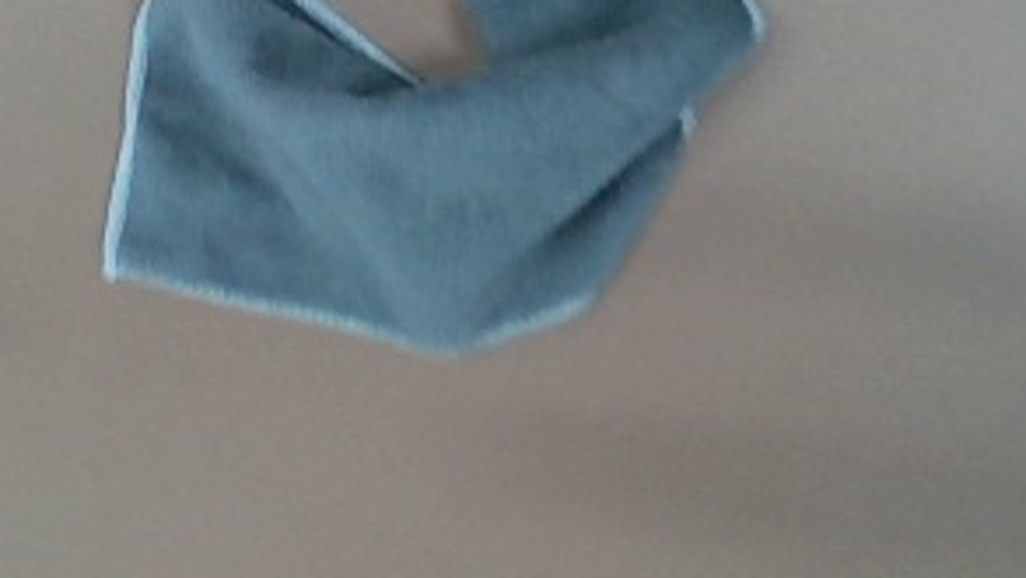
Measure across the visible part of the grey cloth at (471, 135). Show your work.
Real span ≈ 19.2 cm
Edge pixels: (130, 86), (674, 164)
Apparent span = √((674 - 130)² + (164 - 86)²) = 550 px
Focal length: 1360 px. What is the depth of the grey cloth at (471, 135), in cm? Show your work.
Distance = focal length · real span / apparent span = 1360 · 19.2 / 550 = 47.5 cm
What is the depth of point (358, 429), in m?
0.510
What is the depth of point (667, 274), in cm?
49.1
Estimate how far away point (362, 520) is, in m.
0.519
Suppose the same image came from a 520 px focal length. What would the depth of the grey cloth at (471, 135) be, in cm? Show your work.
Distance = focal length · real span / apparent span = 520 · 19.2 / 550 = 18.2 cm
